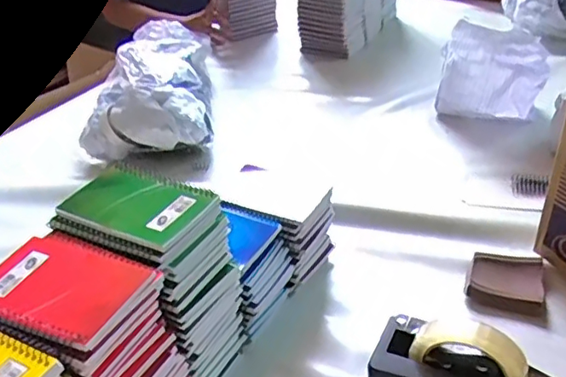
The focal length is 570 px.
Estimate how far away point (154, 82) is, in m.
1.01
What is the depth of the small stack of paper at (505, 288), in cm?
71.0
